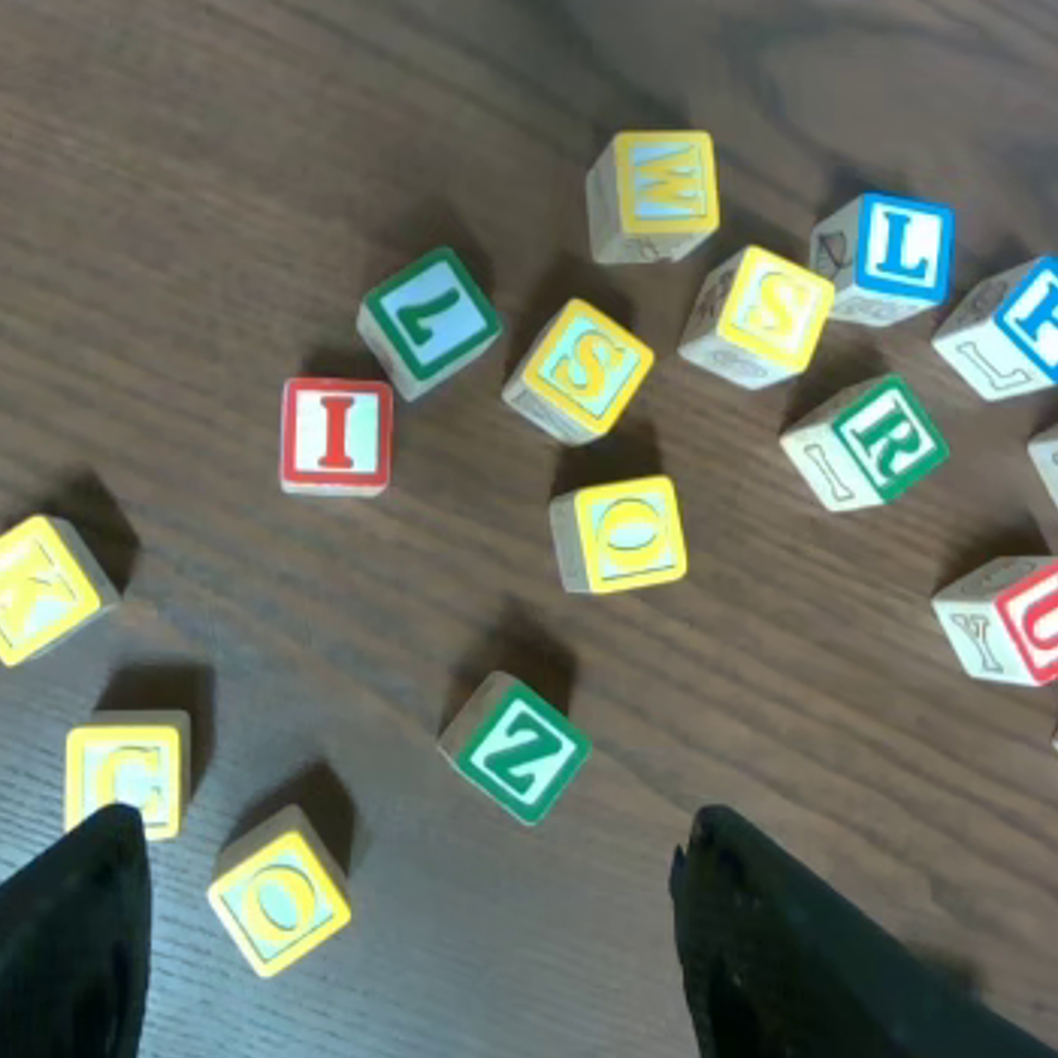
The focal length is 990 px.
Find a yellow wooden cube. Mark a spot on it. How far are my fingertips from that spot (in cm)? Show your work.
Where the fingertips would meet: at (396, 864), depth ≈ 9.5 cm
Yellow wooden cube: at (282, 905), depth ≈ 26.3 cm
Ahead = object depth - fingertip depth = 26.3 - 9.5 = 16.8 cm
Right of the fingertips ≈ -3.2 cm
Down from the fingertips ≈ 7.0 cm
Distance = √(ahead² + right² + down²) = √(16.8² + (-3.2)² + 7.0²) = 18.5 cm
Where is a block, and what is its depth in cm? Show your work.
Pixel: (31, 587)
Edge pixels: (0, 540), (63, 635)
Size in the image = √((63 - 0)² + (635 - 540)²) = 114 px
Actual size ≈ 3.1 cm
Distance = focal length · actual size / size in the image = 990 · 3.1 / 114 = 26.9 cm
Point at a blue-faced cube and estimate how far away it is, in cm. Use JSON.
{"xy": [1026, 324], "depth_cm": 29.8}
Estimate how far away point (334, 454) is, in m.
0.272
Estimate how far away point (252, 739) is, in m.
0.294
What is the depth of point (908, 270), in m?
0.294
